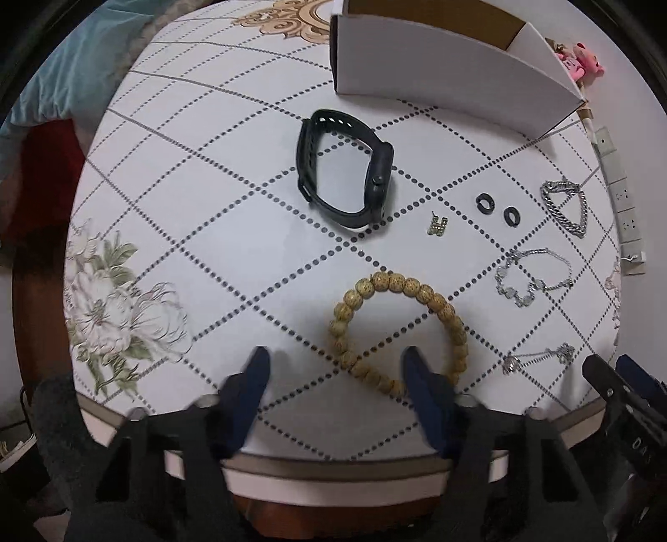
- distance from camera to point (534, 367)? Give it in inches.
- 5.4 inches.
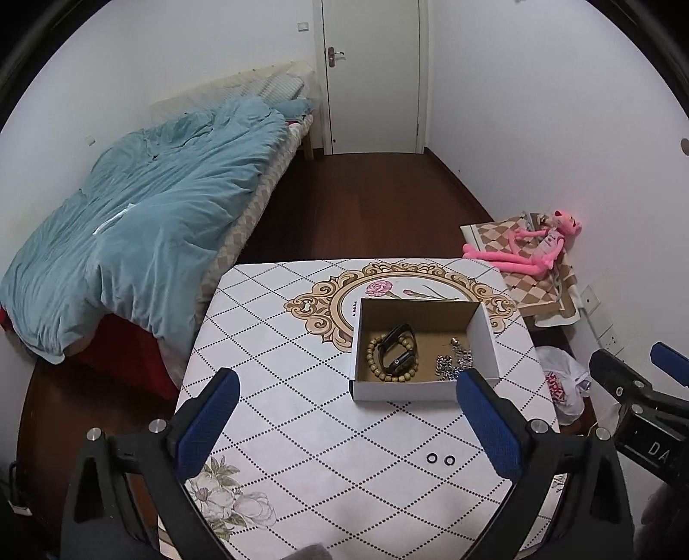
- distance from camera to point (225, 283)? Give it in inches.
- 19.0 inches.
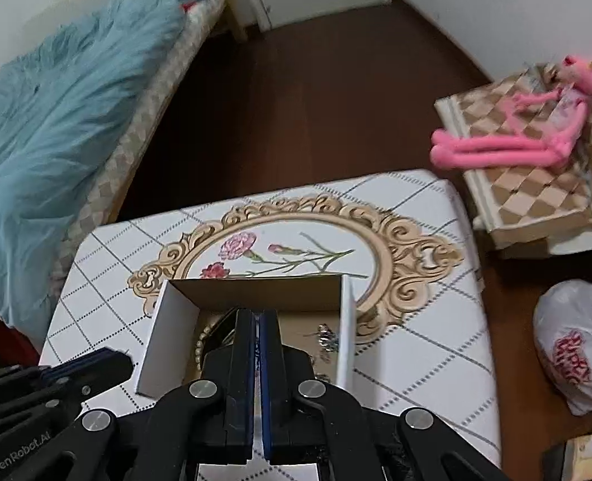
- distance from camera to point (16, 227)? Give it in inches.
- 16.2 inches.
